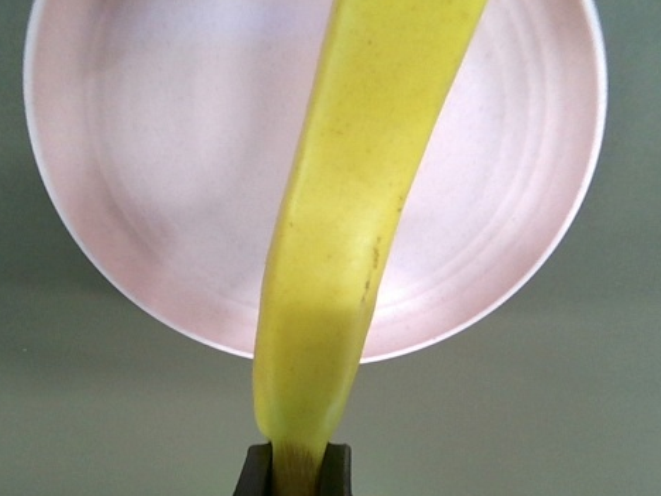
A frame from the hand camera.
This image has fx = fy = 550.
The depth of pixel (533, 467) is 13.0 inches.
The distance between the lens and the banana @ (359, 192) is 5.0 inches.
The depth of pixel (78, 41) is 7.3 inches.
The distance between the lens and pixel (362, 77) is 4.7 inches.
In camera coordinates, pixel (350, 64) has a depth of 4.7 inches.
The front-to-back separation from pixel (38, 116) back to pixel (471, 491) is 6.1 inches.
